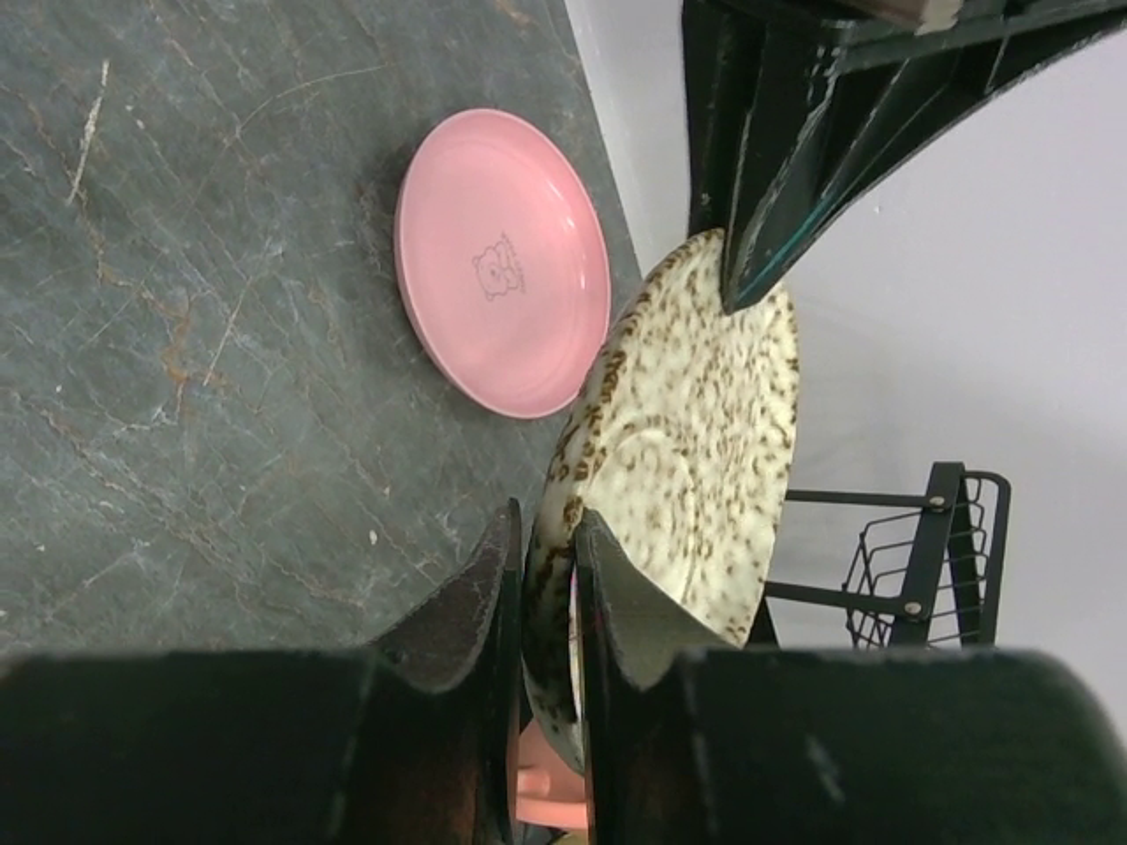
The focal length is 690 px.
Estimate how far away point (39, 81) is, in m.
0.273
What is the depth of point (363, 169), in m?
0.392
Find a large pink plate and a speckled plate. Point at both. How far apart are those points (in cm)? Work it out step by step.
Large pink plate: at (502, 268), depth ≈ 47.1 cm
Speckled plate: at (675, 448), depth ≈ 18.8 cm
Gap in the image plane ≈ 13.3 cm
Depth gap = 47.1 - 18.8 = 28.3 cm
Straight-line distance = √(gap in the image plane² + depth gap²) = √(13.3² + 28.3²) = 31.3 cm
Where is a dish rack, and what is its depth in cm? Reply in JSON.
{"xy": [921, 585], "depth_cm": 37.5}
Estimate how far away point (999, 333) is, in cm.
51.5
